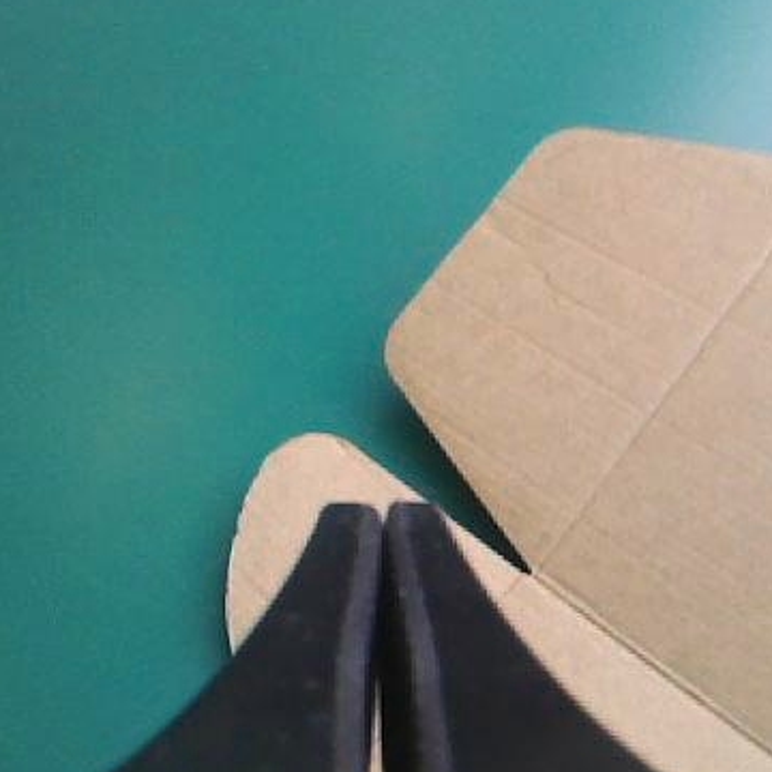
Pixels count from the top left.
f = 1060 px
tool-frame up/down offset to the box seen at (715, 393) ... 7.5 cm down
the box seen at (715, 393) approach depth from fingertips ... 20.4 cm
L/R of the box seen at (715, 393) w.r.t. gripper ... right
